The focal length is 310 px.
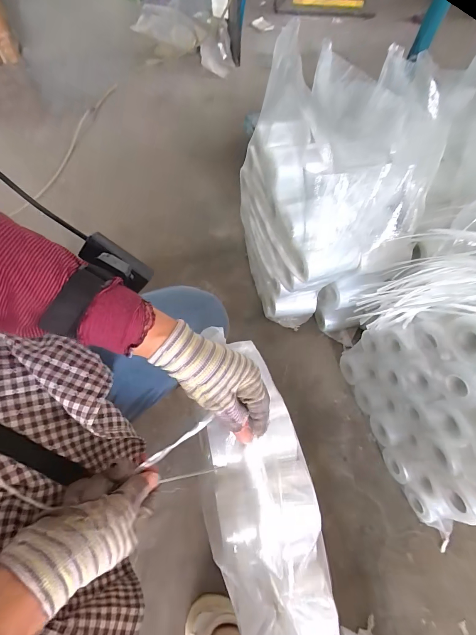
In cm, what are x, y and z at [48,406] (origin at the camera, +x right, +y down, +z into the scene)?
(-19.0, 8.9, 31.2)

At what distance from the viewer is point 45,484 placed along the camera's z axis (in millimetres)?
288

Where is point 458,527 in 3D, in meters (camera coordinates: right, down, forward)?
(0.459, 0.436, 0.647)

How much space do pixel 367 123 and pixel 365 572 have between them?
87.5 cm

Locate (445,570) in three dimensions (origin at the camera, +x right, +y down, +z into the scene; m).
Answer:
(0.411, 0.503, 0.618)

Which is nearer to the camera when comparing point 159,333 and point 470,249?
point 159,333

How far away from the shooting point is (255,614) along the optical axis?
31.7 centimetres

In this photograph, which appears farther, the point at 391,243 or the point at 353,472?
the point at 353,472

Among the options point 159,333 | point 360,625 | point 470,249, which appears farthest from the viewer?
point 360,625

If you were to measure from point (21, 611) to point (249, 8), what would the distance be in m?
2.48

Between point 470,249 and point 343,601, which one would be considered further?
point 343,601

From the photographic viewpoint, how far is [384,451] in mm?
694

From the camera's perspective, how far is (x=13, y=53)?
141.6cm

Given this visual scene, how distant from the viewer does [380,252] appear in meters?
0.56

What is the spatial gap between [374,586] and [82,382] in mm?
689

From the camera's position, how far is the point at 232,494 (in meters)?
0.34

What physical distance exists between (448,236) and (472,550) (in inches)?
25.10

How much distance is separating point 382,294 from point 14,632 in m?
0.54

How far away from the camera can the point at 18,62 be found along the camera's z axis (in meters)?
1.44

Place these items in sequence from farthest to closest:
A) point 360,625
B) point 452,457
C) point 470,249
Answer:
point 360,625
point 452,457
point 470,249

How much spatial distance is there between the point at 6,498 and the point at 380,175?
0.55 meters

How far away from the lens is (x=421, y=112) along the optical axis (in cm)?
43.7

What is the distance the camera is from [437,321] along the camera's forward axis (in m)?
0.49
